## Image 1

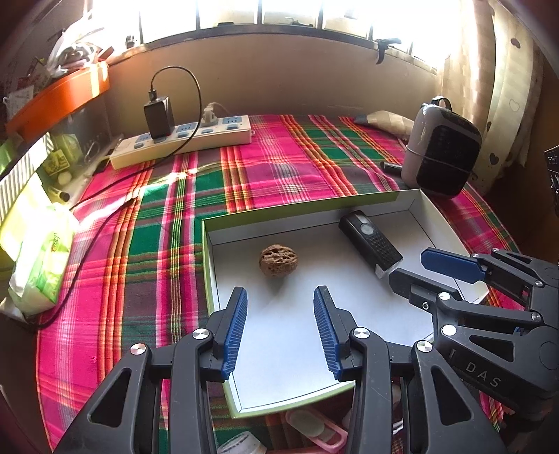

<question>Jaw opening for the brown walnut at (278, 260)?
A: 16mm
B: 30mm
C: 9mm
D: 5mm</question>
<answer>B</answer>
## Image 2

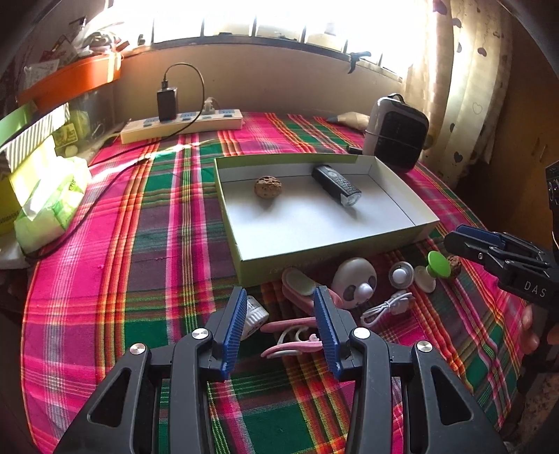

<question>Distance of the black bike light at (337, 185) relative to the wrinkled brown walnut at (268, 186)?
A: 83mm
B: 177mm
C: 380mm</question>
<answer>A</answer>
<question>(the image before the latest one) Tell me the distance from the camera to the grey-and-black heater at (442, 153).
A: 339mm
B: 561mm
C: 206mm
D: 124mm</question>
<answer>C</answer>
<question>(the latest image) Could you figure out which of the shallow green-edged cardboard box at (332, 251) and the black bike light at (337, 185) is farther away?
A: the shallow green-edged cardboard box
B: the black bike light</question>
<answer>B</answer>
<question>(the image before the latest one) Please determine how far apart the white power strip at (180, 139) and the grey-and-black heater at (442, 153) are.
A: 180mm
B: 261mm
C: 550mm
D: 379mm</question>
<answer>D</answer>
